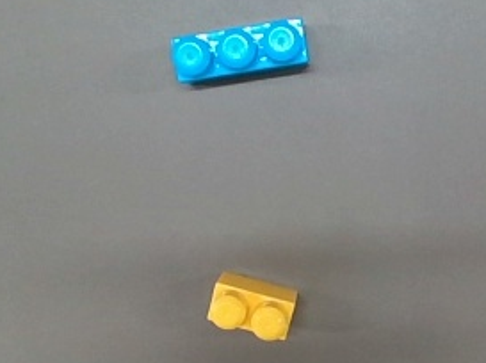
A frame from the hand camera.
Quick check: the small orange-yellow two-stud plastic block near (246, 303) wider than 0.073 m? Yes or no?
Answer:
No
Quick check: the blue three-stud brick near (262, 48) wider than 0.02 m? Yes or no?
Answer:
Yes
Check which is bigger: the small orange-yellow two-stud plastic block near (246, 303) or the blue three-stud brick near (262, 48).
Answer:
That would be the blue three-stud brick.
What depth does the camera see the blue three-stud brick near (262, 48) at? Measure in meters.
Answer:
Roughly 0.47 m.
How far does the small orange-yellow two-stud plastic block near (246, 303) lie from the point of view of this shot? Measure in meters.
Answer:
About 0.52 m.
